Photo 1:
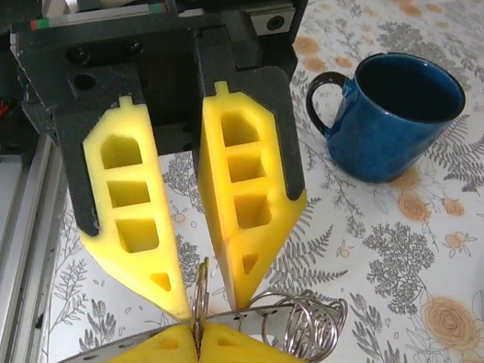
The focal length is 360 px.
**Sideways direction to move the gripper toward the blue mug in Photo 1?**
right

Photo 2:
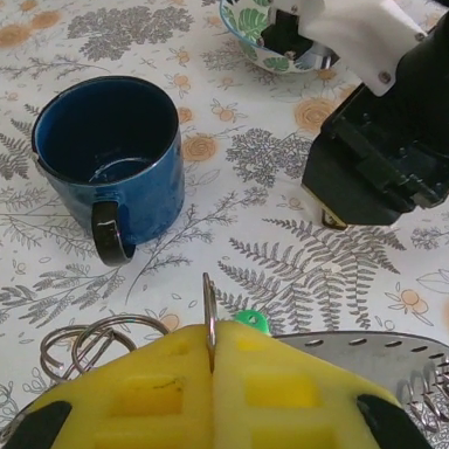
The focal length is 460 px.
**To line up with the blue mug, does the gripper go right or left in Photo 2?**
left

